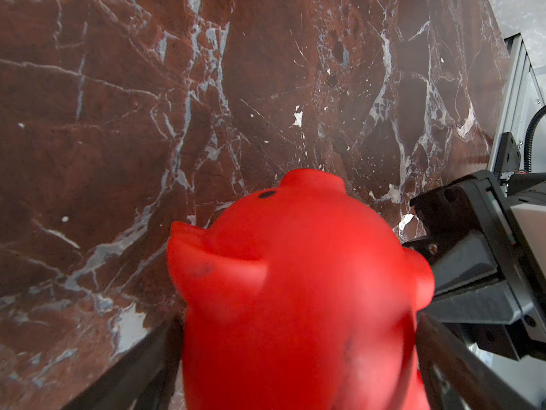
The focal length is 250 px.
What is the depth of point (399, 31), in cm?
26.3
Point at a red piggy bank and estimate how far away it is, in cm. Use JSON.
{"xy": [303, 287], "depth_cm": 7.4}
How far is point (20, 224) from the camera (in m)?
0.105
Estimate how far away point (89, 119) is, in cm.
11.8
